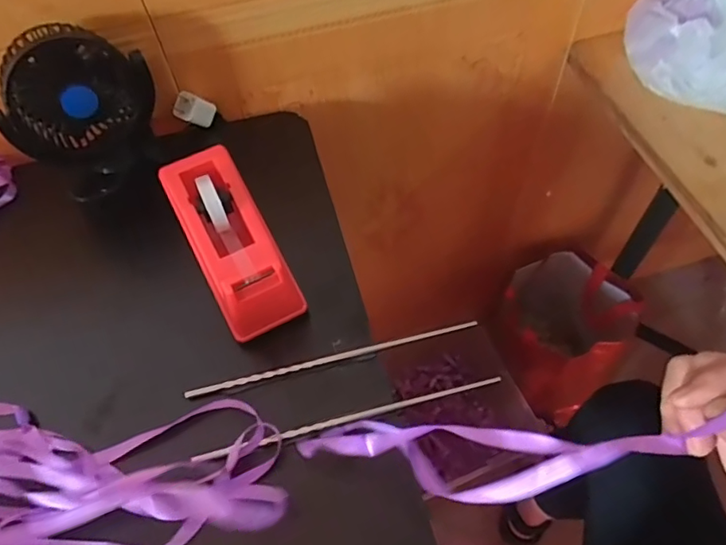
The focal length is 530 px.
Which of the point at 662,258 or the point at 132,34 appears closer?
the point at 132,34

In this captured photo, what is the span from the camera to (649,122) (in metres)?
0.567

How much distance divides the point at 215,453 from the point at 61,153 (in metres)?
0.311

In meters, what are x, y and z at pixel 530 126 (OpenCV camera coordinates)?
(0.235, -0.206, 0.748)

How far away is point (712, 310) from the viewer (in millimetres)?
1203

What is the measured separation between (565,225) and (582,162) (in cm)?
17.4

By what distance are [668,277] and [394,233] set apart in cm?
78.4

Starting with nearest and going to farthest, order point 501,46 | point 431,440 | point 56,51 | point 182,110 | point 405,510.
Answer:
1. point 405,510
2. point 56,51
3. point 182,110
4. point 501,46
5. point 431,440

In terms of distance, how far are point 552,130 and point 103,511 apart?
69.8cm

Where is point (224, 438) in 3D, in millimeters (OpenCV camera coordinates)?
(-97, 117, 374)

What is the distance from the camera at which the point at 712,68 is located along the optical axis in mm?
535

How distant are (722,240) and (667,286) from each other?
90.4 cm

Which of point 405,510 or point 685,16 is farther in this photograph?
point 685,16

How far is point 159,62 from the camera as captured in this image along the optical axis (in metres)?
0.519

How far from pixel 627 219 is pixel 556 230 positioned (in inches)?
5.37

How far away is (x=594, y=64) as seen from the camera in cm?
61.4

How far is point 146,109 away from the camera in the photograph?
497 mm

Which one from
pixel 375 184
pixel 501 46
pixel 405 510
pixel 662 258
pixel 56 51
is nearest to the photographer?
pixel 405 510

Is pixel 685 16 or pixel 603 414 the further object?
pixel 603 414

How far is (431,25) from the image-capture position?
579 millimetres

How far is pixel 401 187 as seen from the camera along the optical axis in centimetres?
76.5

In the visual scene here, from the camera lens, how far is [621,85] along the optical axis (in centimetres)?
59.2

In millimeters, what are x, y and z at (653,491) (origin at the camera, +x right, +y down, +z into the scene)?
(276, 208, 506)
